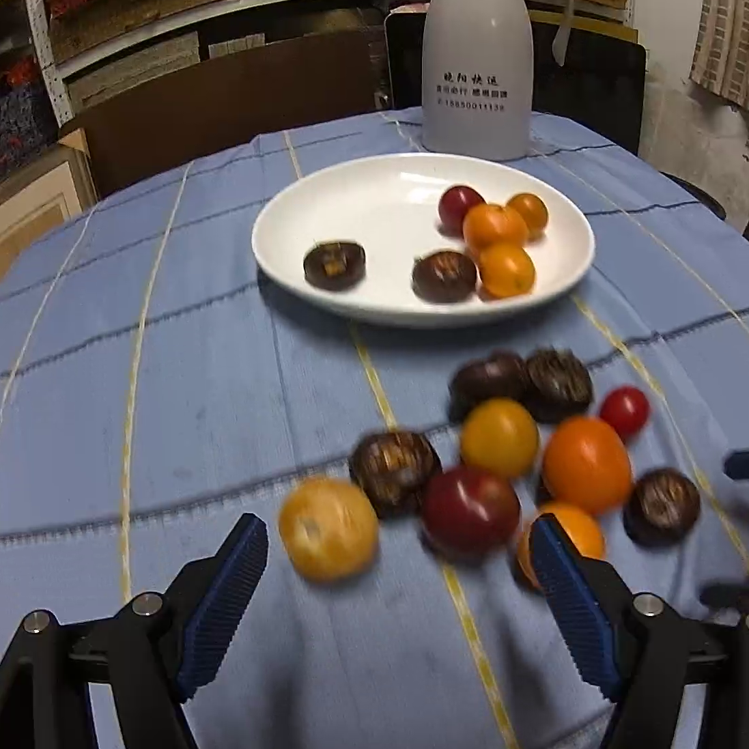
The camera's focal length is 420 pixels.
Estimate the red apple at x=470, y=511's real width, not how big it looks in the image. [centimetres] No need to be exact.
Around 4 cm.

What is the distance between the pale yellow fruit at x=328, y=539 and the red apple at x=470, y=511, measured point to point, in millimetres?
Around 55 mm.

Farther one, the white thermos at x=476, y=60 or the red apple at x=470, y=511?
The white thermos.

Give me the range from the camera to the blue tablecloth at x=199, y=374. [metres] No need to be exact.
Around 0.25 m.

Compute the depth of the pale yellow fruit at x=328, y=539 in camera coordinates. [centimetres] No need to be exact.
Around 15 cm.

